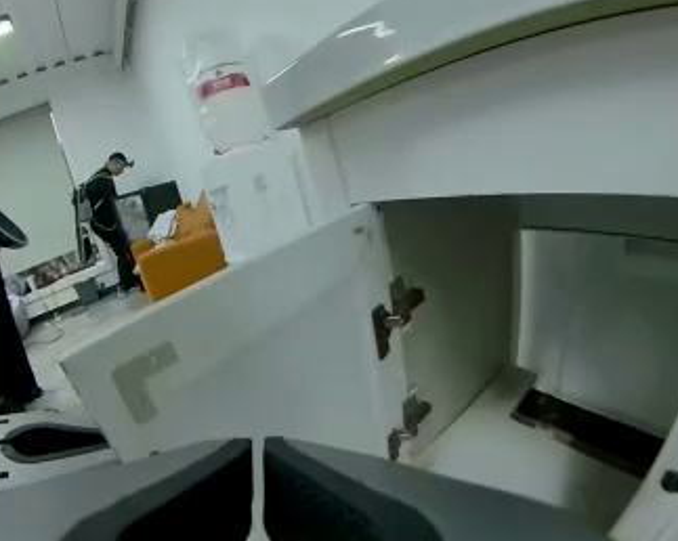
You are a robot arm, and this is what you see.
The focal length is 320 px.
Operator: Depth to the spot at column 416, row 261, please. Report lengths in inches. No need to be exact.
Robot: I'd say 16 inches.
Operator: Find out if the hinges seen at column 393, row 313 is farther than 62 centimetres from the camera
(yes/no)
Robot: No.
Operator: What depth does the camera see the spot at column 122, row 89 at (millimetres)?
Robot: Estimated at 2860 millimetres.
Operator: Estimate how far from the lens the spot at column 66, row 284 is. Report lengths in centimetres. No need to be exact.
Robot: I'd estimate 281 centimetres.
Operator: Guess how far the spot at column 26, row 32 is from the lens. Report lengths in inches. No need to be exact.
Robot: Somewhere near 63 inches.
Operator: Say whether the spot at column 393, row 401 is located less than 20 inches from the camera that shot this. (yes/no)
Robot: Yes.
